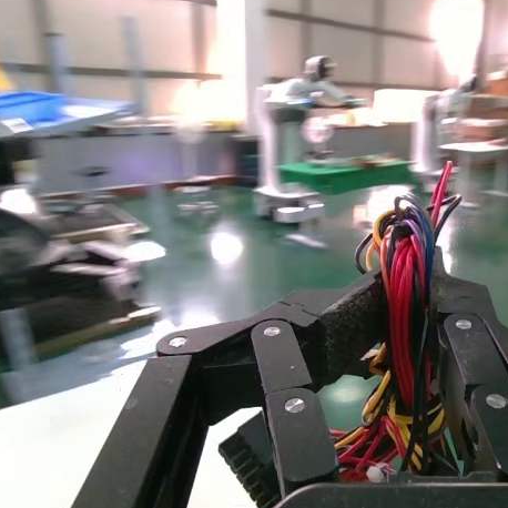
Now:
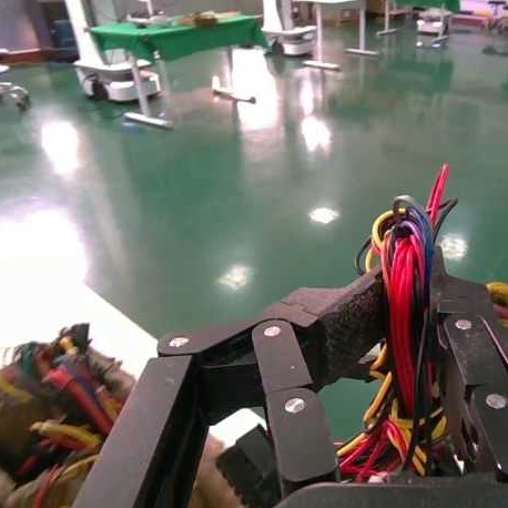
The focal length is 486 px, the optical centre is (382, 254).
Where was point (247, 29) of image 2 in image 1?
[401, 171]
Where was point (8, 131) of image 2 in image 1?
[198, 240]
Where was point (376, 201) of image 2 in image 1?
hidden
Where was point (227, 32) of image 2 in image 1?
[385, 173]
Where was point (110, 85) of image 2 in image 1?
[280, 209]
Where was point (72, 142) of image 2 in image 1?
[243, 254]
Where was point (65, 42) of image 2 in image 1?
[250, 172]
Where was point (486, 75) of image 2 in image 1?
out of view
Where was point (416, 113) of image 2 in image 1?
out of view
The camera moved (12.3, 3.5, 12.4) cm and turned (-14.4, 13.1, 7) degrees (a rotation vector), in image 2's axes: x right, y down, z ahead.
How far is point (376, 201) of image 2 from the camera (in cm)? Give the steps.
In image 1: hidden, so can't triangulate
Depth ≈ 264.5 cm
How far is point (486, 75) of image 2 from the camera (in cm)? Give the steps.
In image 1: out of view, so can't triangulate
Depth ≈ 475.8 cm
